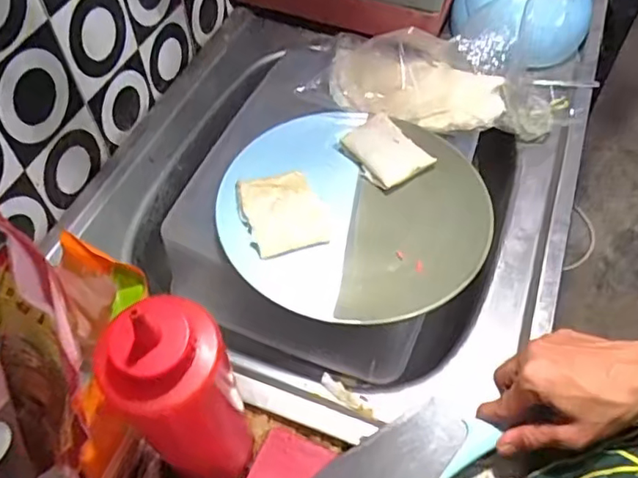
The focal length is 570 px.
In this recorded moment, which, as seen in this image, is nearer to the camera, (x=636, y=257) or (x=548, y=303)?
(x=548, y=303)

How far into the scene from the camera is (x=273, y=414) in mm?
490

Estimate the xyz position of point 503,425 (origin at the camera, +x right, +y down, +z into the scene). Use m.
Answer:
(0.143, 0.145, 0.445)

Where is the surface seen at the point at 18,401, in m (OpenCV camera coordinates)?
(-0.222, 0.120, 0.424)

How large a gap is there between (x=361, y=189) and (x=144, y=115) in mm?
284

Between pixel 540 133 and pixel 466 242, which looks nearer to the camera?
pixel 466 242

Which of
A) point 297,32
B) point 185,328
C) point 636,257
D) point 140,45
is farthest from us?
point 636,257

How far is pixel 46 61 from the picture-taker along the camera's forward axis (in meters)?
0.514

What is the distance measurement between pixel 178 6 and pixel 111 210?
0.828 feet

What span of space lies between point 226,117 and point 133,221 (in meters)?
0.176

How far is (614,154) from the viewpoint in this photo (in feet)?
5.591

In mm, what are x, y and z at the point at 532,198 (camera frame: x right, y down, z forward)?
(233, -44, 626)

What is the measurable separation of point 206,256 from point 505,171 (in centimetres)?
54.8

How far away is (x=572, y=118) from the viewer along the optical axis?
67.1cm

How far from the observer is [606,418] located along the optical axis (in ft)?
1.290

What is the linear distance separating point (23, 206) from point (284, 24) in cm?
41.4

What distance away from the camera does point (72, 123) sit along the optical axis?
1.876 ft

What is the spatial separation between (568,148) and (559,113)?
1.65 inches

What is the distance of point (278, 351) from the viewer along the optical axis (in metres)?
0.629

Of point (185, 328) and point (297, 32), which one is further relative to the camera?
point (297, 32)

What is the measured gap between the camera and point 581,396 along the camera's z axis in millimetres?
398

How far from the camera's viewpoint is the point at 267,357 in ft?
2.082

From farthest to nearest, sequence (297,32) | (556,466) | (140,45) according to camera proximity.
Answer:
(297,32) → (140,45) → (556,466)
